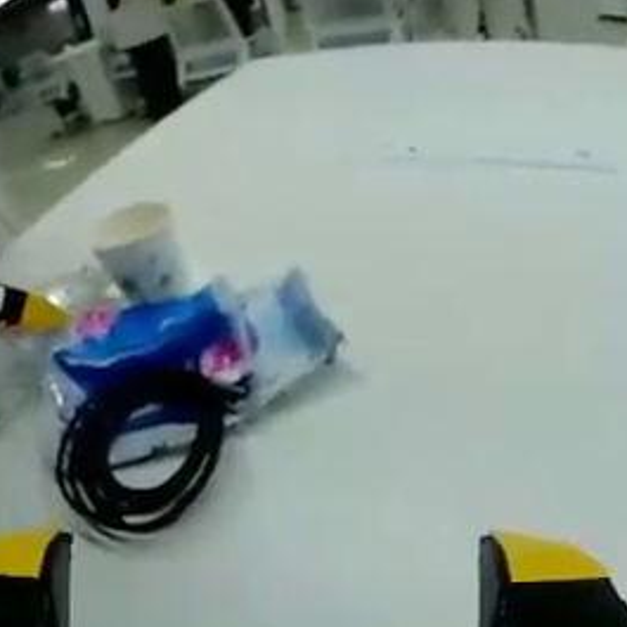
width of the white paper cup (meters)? approximately 0.061 metres
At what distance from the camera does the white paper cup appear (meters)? approximately 0.363 metres
